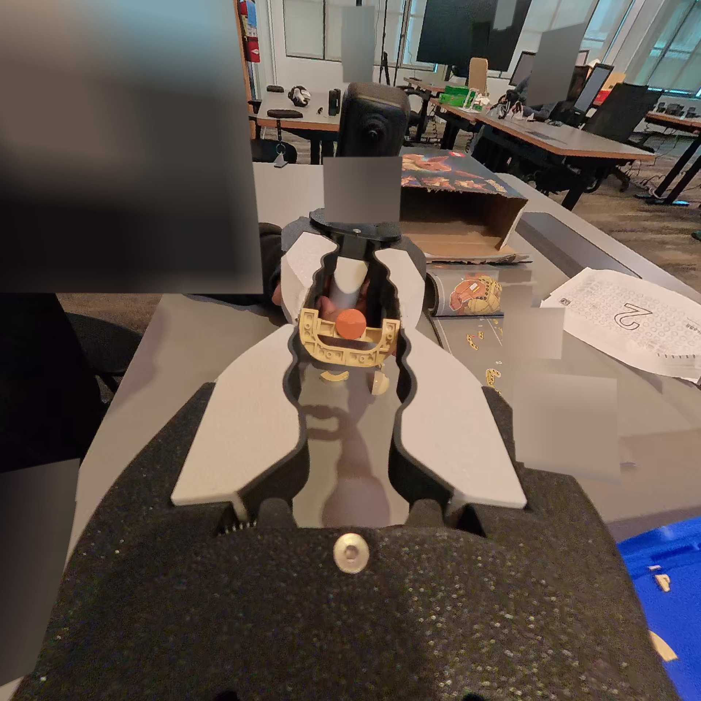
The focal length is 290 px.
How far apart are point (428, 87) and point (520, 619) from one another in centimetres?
513.3

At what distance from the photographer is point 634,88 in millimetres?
2225

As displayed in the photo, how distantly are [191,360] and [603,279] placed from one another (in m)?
0.520

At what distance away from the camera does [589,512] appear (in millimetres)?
60

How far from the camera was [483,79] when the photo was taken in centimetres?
276.7

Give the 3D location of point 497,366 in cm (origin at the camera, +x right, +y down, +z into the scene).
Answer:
(15.0, 1.6, 30.2)

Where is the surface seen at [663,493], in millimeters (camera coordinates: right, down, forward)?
(241, 110, 226)

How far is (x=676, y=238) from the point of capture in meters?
2.819

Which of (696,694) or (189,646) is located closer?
(189,646)

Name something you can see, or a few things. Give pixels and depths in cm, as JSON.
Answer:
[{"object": "grey table", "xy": [212, 341], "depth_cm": 29.9}]

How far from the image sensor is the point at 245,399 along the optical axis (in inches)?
3.39

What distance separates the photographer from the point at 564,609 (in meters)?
0.044

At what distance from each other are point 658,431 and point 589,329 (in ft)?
0.432

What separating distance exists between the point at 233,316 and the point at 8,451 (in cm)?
19.4

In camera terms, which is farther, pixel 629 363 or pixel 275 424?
pixel 629 363

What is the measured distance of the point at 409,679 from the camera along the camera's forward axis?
0.038 meters

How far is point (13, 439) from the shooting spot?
19.9 centimetres

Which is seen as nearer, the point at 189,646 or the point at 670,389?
the point at 189,646
